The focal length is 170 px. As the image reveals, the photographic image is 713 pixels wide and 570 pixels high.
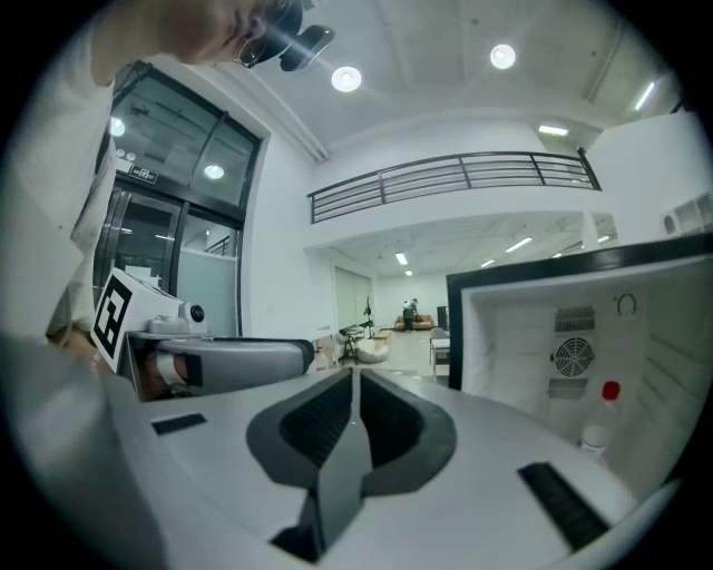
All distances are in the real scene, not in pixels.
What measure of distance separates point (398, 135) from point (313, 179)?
2.511 m

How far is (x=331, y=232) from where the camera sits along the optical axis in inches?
132.79

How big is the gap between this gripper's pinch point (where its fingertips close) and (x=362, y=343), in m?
4.984

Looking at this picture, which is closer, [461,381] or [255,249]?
[461,381]

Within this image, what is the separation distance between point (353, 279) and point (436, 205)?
437.2 cm

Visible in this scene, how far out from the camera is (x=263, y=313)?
2576mm

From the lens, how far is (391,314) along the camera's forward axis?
8124mm

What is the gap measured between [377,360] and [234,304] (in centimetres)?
361.7

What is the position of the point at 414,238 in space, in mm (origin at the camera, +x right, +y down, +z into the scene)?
(1356, -1169, 3872)

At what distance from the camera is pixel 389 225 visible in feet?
9.685

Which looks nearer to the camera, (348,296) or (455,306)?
(455,306)

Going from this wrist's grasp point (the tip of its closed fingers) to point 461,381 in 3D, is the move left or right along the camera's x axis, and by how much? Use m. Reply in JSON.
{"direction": "right", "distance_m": 0.161}

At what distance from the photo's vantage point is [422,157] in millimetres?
3070

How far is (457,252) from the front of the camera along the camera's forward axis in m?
4.961

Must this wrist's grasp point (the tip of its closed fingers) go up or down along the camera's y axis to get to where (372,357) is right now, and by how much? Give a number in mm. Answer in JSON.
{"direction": "down", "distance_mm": 1863}

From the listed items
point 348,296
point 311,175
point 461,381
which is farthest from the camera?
point 348,296

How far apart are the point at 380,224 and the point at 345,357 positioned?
387.8 cm

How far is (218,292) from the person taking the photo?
7.026ft

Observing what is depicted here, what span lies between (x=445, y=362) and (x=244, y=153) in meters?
5.720

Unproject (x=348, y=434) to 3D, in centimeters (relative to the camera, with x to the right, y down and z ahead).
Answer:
(-10.7, 147.3, 135.6)

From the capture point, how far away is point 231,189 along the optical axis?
238.3cm

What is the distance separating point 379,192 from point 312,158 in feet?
8.279

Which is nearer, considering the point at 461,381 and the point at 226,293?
the point at 461,381

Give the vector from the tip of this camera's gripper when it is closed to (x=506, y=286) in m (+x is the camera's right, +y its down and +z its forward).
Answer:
(0.196, -0.054, 0.068)

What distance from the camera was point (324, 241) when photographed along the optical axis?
3414 millimetres

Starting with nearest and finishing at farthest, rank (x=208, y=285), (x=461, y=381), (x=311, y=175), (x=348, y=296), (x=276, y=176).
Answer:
(x=461, y=381), (x=208, y=285), (x=276, y=176), (x=311, y=175), (x=348, y=296)

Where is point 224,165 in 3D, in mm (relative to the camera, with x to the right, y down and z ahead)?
(-2457, -2231, 2180)
